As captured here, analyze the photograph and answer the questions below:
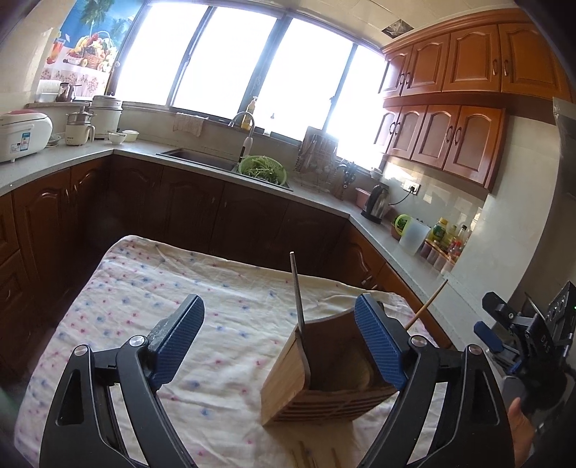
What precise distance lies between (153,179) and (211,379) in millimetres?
1104

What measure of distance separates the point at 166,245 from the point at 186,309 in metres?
0.40

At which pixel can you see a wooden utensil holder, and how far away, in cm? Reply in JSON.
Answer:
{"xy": [324, 378], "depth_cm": 22.7}

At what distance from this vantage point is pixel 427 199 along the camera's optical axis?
1.26m

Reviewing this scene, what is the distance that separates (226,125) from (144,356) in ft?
5.44

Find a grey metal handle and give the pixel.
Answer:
[297, 288]

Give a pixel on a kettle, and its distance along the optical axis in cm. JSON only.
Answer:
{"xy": [376, 203], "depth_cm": 127.9}

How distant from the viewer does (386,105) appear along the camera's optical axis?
1.43 metres

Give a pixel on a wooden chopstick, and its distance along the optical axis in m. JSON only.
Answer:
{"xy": [426, 305], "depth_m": 0.225}

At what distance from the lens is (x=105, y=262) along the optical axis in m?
0.34

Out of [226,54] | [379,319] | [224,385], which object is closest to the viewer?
[379,319]

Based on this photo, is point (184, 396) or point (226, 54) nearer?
point (184, 396)

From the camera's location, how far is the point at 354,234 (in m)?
1.15

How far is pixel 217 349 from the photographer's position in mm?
291

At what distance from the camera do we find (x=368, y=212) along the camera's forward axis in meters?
1.30

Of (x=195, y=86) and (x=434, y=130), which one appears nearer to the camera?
(x=434, y=130)

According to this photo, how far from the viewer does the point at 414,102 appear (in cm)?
106.8

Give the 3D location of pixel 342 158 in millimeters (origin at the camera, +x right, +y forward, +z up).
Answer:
(575, 1803, 675)

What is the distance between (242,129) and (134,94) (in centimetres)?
112.5

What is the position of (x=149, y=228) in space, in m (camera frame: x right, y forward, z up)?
(-0.751, 1.156, 0.044)

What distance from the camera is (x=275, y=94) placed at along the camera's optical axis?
5.075 feet

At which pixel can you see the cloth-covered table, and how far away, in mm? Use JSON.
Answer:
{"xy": [162, 288], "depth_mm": 356}

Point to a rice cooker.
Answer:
[21,135]
